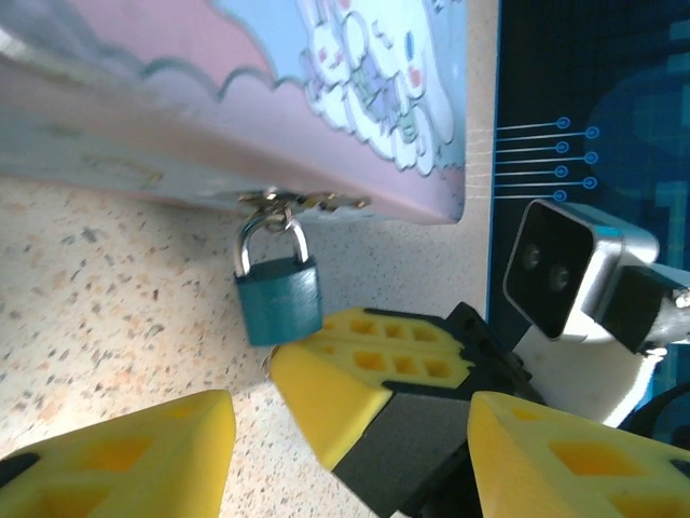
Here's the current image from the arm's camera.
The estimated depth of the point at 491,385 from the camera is 0.137 meters.
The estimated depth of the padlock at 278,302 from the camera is 0.124 meters.
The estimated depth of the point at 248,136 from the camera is 0.073 meters.
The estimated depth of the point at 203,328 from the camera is 0.160 meters.
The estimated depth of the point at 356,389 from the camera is 0.125 meters.
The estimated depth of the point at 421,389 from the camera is 0.128 meters.
